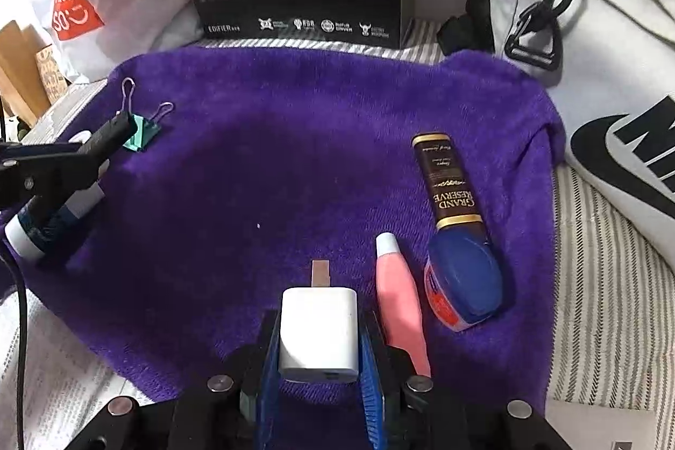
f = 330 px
Which direction, right or left, gets the white charger plug over to the blue-capped jar?
(A) right (B) left
(A) right
In this image, would the brown tube at 448,183 be right or left of the white charger plug?
(A) right (B) left
(A) right
For reaching the pink tube at 398,290, does the brown tube at 448,183 go up or down in the picture?
(A) up (B) down
(B) down
Determine whether the white charger plug is down or up from the brown tube at 448,183 in the image.
(A) down (B) up
(A) down
To reach the brown tube at 448,183, which vertical direction in the picture must the blue-capped jar travel?
(A) down (B) up
(B) up
Robot gripper fingers open to 0.4 in: is the white charger plug narrow enough to fit between them?
(A) Yes (B) No
(B) No
If someone dragged the white charger plug to the brown tube at 448,183, would that drag bring the object closer to the camera or farther from it?
(A) farther (B) closer
(A) farther
